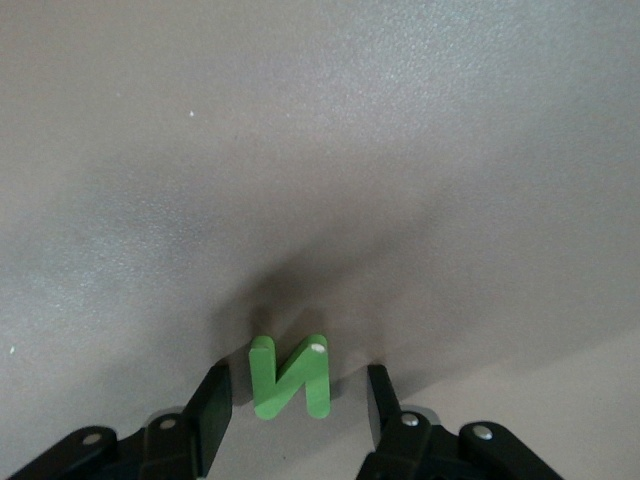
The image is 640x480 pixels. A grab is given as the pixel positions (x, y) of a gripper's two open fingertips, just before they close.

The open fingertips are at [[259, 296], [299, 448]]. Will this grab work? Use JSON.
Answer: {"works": true}

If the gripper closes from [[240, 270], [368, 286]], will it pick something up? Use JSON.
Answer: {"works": false, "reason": "misses"}

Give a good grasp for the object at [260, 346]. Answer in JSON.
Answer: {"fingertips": [[224, 375], [359, 374]]}

